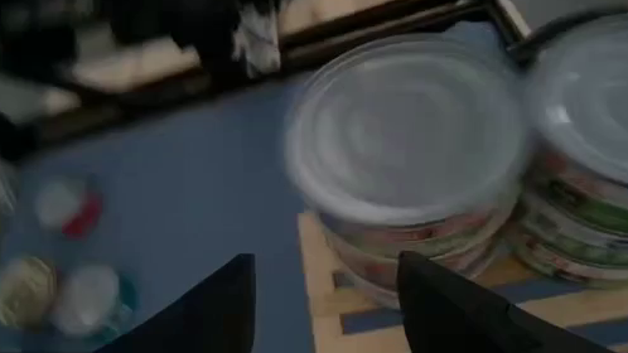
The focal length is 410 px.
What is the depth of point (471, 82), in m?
0.149
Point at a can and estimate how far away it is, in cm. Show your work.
Pixel: (95, 306)
Edges: (61, 291), (130, 317)
Apparent size = sqrt((130 - 61)^2 + (317 - 291)^2) = 74 px
Physical size: about 8.2 cm
Depth = focal length * physical size / apparent size = 410 * 8.2 / 74 = 45.4 cm
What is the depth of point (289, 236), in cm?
45.8
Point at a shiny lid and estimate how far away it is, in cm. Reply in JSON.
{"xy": [405, 145], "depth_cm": 14.8}
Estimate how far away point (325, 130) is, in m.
0.158
